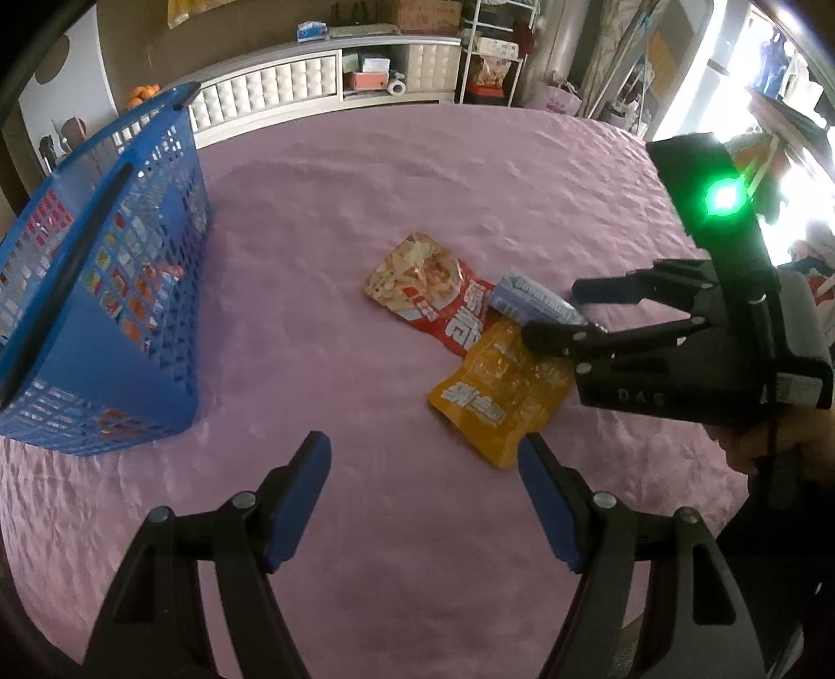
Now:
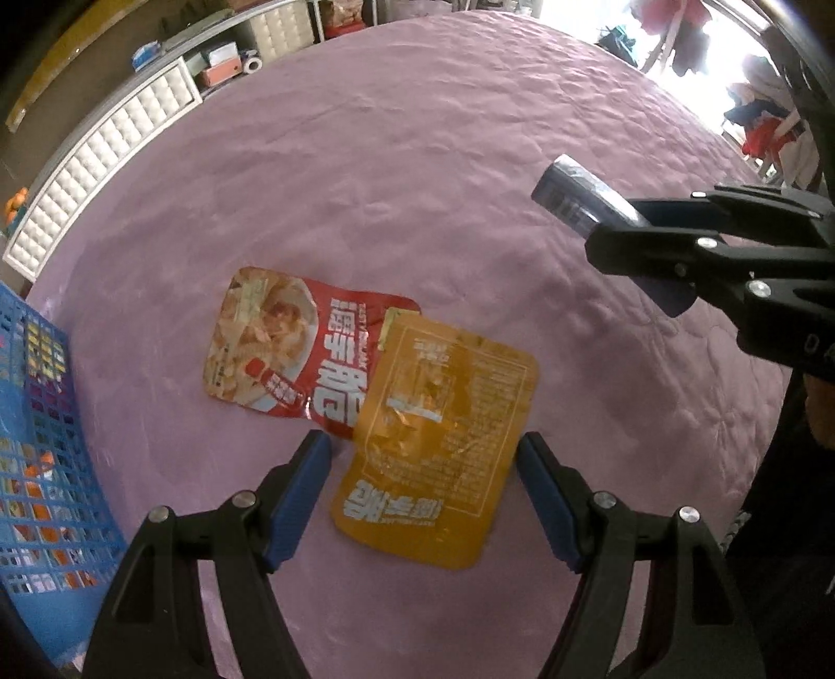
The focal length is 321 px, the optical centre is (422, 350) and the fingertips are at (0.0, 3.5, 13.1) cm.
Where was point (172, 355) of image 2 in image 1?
[334, 263]
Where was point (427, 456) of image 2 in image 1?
[509, 380]
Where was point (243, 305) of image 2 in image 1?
[413, 253]
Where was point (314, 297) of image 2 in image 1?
[461, 272]
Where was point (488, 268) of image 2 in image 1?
[565, 300]
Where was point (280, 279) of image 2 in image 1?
[443, 251]
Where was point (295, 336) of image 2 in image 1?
[445, 286]
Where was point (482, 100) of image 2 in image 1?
[589, 201]
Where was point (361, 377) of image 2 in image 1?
[481, 325]
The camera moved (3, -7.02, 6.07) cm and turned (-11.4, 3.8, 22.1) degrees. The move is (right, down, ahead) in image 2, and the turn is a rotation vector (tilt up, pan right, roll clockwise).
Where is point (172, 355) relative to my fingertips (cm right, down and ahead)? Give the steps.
Same point in image 1: (334, 263)
Lens distortion: large, but it has little effect on this depth
Without the rotation = (334, 263) rotated by (11.4, -3.8, -22.1) degrees = (262, 237)
Shift in y = 237 - 355 = -118 px
Pixels from centre = 237 - 350 = -113 px
Depth = (focal length × move down - pixels from centre × move ahead) / shift = (321 × (-7.02) - (-113) × 6.07) / (-118) = (-2253.42 - (-685.91)) / (-118) = -1567.51 / (-118) = 13.3 cm
Right of the camera ≈ -13.4 cm
Down from the camera ≈ 0.3 cm
Offset = (right, down, depth) - fingertips = (-13.4, 0.3, 13.3) - (0.0, 3.5, 13.1) = (-13.4, -3.2, 0.2) cm
Between the fingers? no
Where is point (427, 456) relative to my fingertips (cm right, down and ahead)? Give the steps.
Same point in image 1: (509, 380)
Lens distortion: small
Without the rotation = (509, 380) rotated by (11.4, -3.8, -22.1) degrees = (480, 287)
Shift in y = 287 - 456 = -169 px
Pixels from centre = 287 - 350 = -63 px
Depth = (focal length × move down - pixels from centre × move ahead) / shift = (321 × (-7.02) - (-63) × 6.07) / (-169) = (-2253.42 - (-382.41)) / (-169) = -1871.01 / (-169) = 11.1 cm
Right of the camera = (x - centre x) × depth / focal length = (427 - 422) × 11.1 / 321 = 0.2 cm
Down from the camera = (y - centre y) × depth / focal length = (456 - 350) × 11.1 / 321 = 3.7 cm
Offset = (right, down, depth) - fingertips = (0.2, 3.7, 11.1) - (0.0, 3.5, 13.1) = (0.2, 0.2, -2.0) cm
Between the fingers? yes
